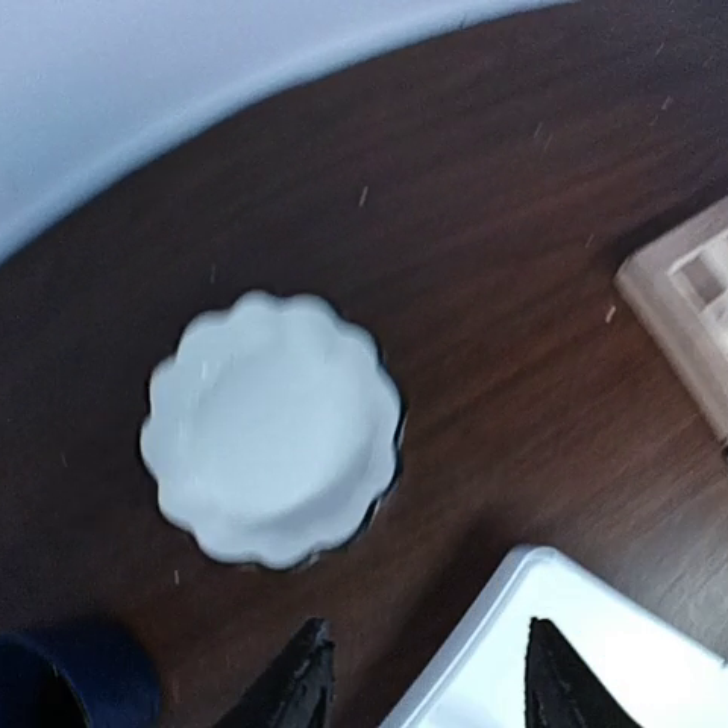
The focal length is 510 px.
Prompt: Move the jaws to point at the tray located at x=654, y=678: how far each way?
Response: 5.3 inches to the right and 7.0 inches down in the gripper's own frame.

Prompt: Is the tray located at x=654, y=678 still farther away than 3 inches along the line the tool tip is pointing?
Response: yes

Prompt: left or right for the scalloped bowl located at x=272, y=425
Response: Left, judging by the image.

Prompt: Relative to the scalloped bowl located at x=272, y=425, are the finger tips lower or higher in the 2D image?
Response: The finger tips are lower in the 2D image.

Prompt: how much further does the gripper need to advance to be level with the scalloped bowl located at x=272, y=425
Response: The scalloped bowl located at x=272, y=425: 7.0 inches.

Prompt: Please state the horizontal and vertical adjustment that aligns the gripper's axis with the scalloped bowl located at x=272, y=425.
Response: Aligning the claw with the scalloped bowl located at x=272, y=425 in the gripper frame takes 3.5 inches to the left and 2.0 inches down.

